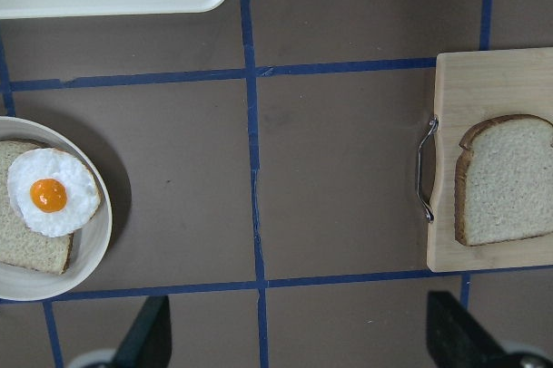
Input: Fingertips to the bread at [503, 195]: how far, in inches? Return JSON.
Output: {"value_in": 14.2}
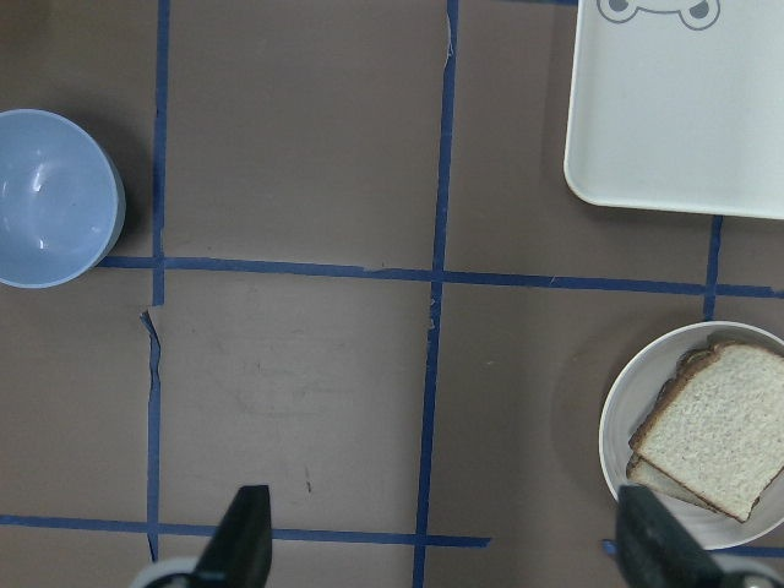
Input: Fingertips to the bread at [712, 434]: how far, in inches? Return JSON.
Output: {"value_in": 16.0}
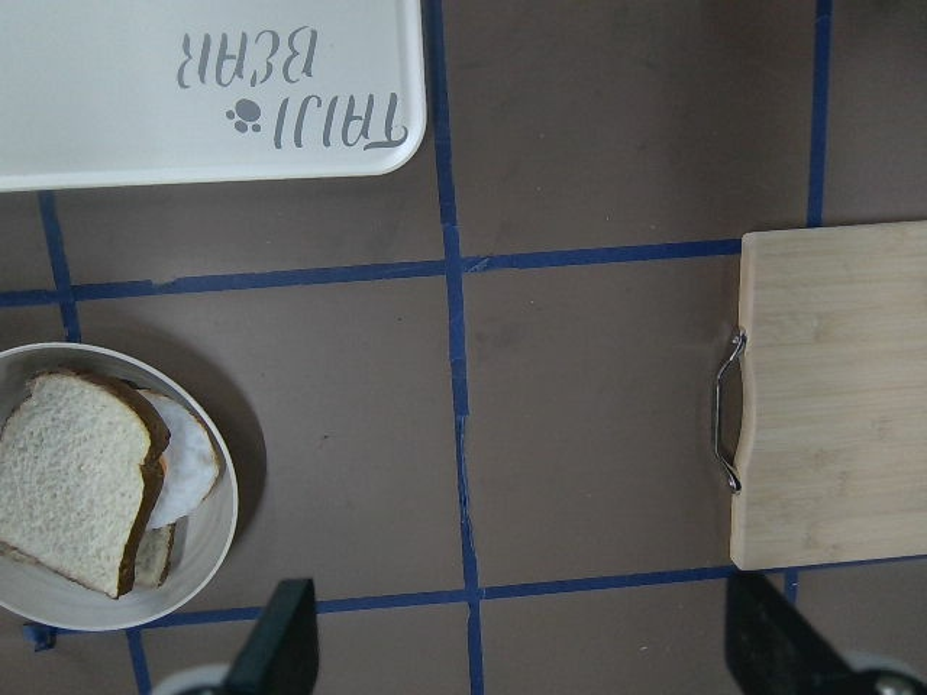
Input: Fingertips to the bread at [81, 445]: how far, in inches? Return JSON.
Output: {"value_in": 13.4}
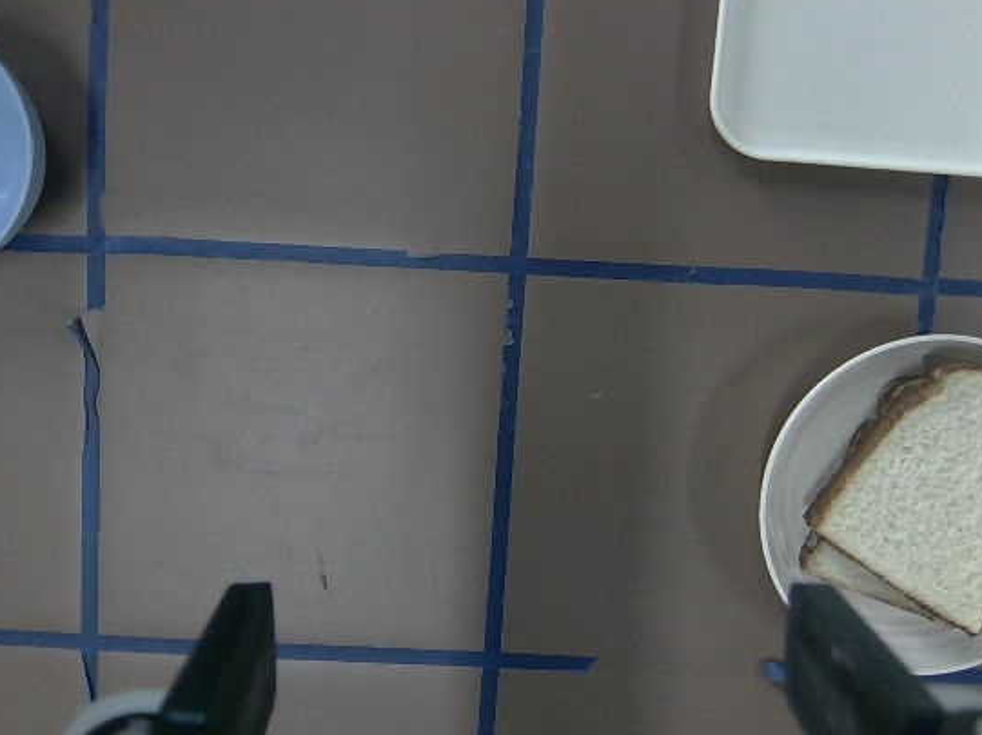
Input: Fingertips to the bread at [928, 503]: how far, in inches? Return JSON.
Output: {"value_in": 15.7}
